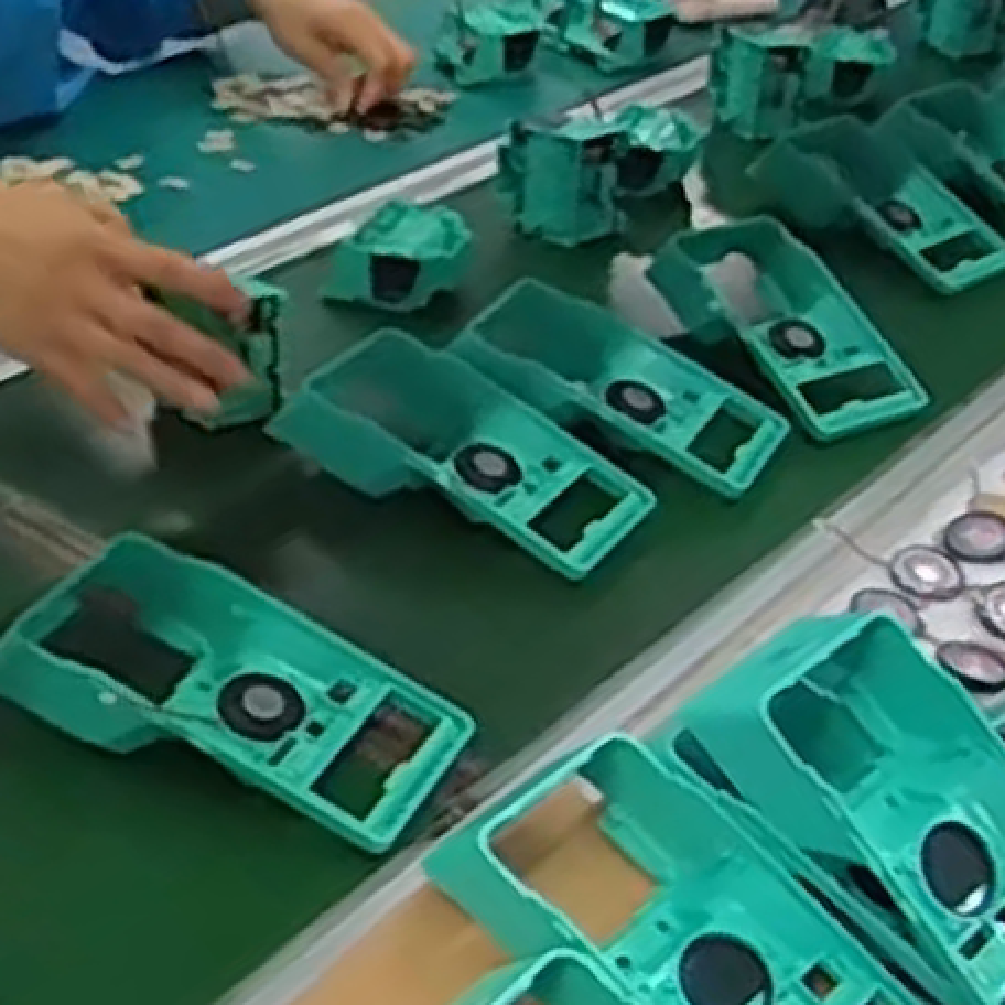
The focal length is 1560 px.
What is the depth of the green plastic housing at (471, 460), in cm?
78.0
